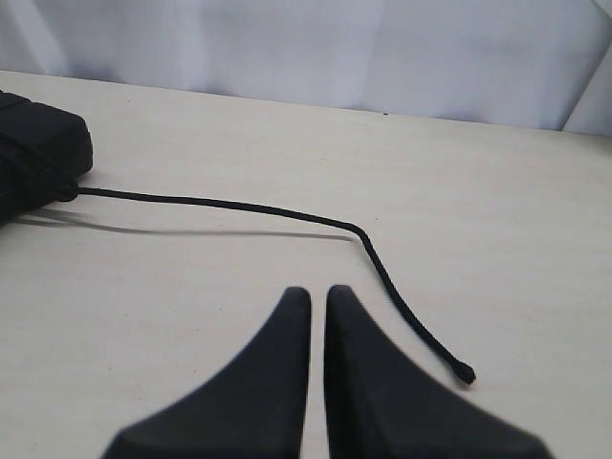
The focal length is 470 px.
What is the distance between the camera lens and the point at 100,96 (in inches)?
25.75

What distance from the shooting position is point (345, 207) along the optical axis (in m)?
0.501

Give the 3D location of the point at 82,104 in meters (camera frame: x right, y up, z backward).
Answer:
(-0.292, 0.138, -0.625)

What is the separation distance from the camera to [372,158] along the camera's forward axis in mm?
601

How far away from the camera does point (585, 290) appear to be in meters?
0.436

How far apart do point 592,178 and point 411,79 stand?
0.910ft

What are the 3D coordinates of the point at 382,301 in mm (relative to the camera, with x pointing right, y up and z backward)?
(64, -76, -391)

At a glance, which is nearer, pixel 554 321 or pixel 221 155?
pixel 554 321

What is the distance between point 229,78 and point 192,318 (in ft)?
1.462

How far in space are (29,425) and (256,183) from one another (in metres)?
0.307

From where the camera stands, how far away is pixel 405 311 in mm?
378

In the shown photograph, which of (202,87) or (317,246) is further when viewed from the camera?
(202,87)

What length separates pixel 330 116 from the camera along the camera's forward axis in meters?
0.696

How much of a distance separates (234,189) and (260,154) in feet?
0.289

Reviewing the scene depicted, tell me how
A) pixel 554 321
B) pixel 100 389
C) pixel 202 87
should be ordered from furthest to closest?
pixel 202 87
pixel 554 321
pixel 100 389

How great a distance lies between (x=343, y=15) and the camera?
0.645 metres

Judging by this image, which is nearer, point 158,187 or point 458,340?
point 458,340

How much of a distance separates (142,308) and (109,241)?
0.288ft

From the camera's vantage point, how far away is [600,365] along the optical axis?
36.4 centimetres

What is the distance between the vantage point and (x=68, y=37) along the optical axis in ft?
2.193

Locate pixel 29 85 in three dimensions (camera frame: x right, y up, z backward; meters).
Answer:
(-0.378, 0.170, -0.652)

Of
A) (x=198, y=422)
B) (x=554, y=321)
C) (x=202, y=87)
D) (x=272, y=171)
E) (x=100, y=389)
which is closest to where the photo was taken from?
(x=198, y=422)

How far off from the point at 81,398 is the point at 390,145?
0.475 meters
